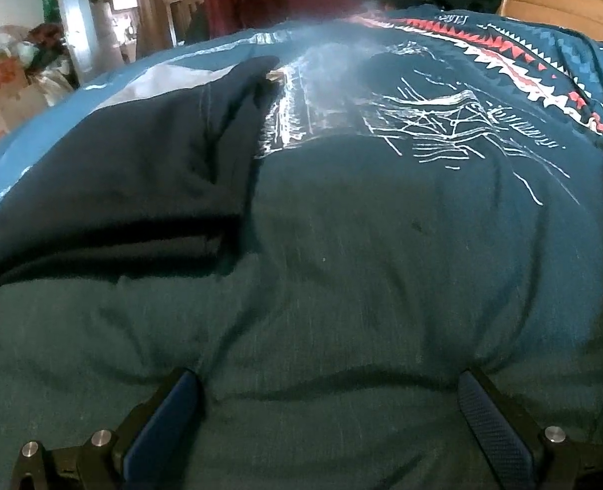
I'd like to know which is nearer the camera: the garment @ (132, 176) or the point at (192, 477). point at (192, 477)
Which is farther away in this picture, the point at (543, 263) or the point at (313, 86)? point at (313, 86)
Tell me if the point at (570, 327) is nearer to the camera than 4.6 cm. Return a boolean. False
